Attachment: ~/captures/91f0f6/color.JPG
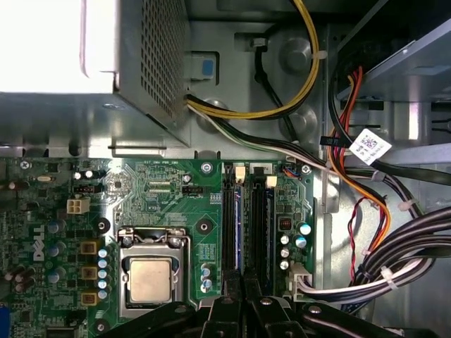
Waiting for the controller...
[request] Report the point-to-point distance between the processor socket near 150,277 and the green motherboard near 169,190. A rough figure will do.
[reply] About 6 cm.
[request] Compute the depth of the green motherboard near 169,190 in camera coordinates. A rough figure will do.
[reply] About 20 cm.
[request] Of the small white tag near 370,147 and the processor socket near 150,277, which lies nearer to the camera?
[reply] The small white tag.
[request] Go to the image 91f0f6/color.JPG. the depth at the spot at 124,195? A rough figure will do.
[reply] About 20 cm.
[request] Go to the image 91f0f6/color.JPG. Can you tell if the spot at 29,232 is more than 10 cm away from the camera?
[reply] Yes.
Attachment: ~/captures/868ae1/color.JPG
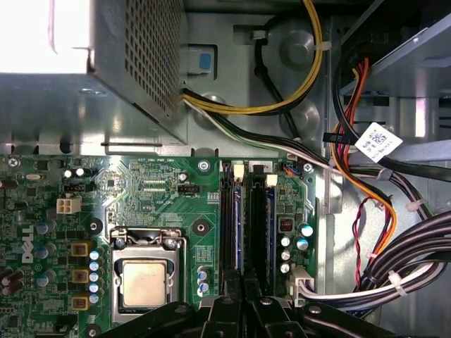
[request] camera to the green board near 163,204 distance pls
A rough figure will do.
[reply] About 19 cm.
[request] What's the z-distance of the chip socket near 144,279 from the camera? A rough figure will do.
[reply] About 19 cm.
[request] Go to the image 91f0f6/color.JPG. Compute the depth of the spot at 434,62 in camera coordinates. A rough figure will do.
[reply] About 14 cm.
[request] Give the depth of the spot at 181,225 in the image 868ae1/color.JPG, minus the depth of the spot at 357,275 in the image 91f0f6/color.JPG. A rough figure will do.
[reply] 4 cm.
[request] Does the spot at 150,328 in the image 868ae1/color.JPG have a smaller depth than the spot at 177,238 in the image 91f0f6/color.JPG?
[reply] Yes.
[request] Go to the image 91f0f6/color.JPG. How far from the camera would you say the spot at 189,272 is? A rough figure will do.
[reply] About 20 cm.
